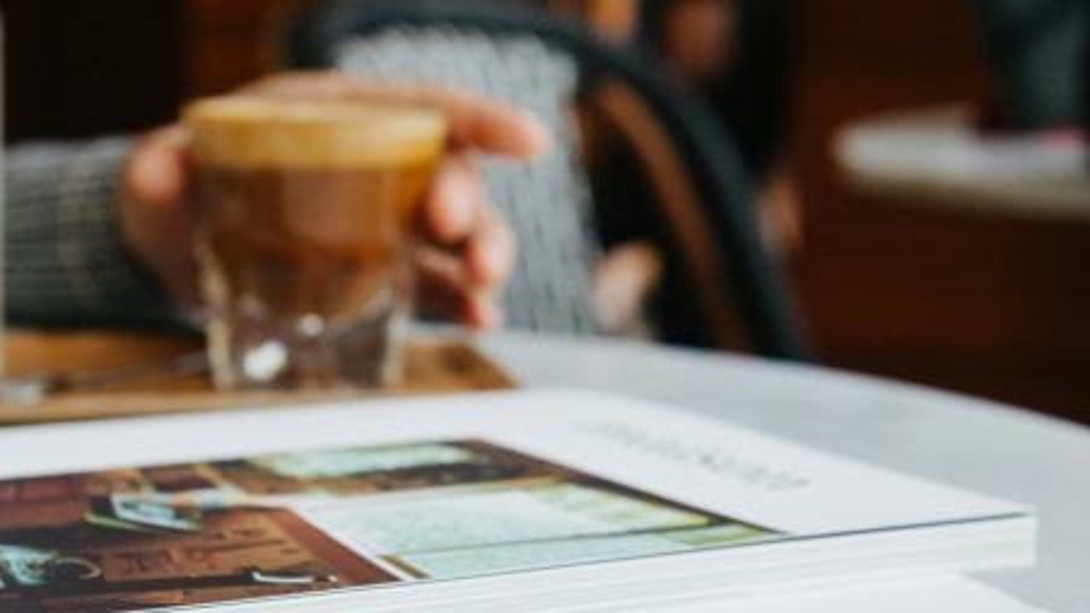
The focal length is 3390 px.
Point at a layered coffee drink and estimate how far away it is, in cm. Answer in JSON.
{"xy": [309, 237], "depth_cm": 108.7}
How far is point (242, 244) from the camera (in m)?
1.099
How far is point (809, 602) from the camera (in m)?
0.809
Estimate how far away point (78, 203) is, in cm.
129.5
